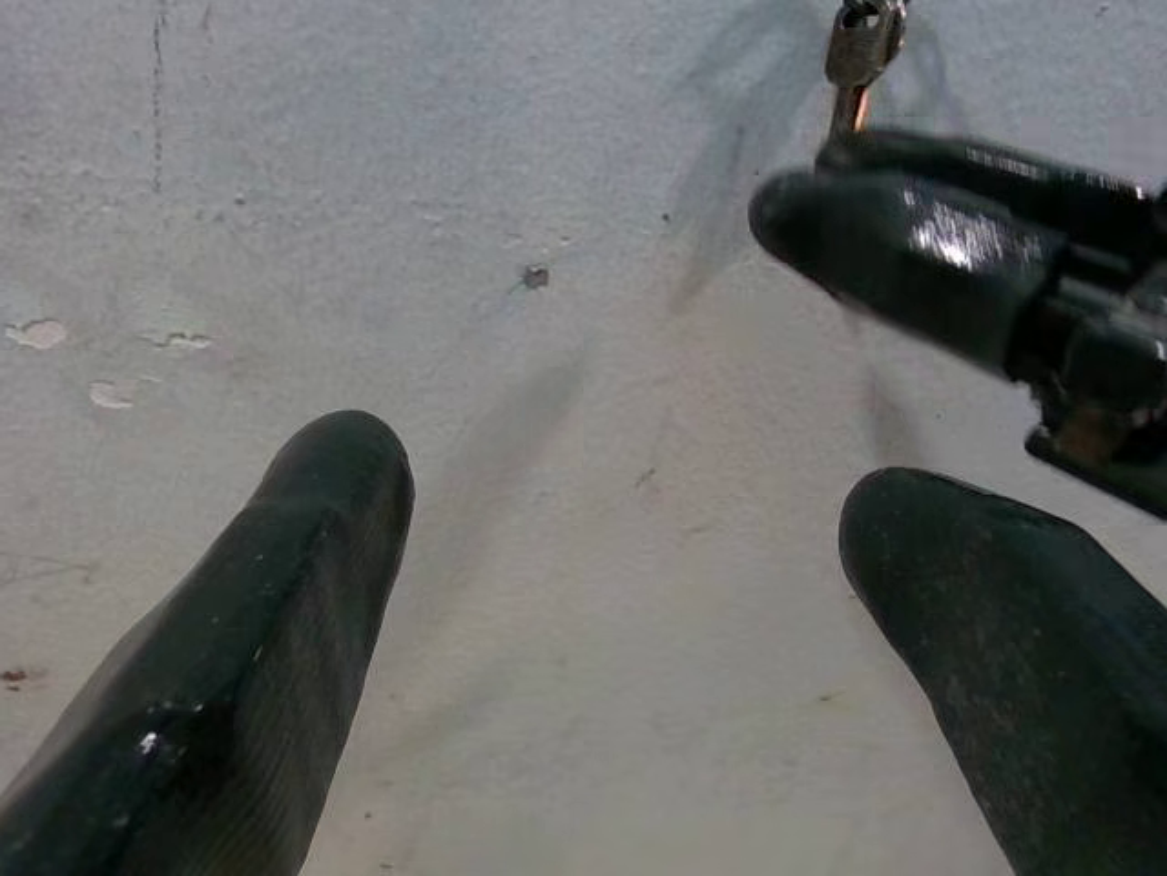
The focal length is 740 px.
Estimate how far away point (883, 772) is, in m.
0.359
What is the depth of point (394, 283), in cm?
22.3
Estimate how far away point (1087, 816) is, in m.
0.063
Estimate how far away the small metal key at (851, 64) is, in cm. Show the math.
True size ≈ 1.6 cm
Endpoints: (826, 59), (881, 70)
Size in pixels = √((881 - 826)² + (70 - 59)²) = 56 px
Depth = focal length × true size / size in pixels = 740 × 1.6 / 56 = 21.1 cm
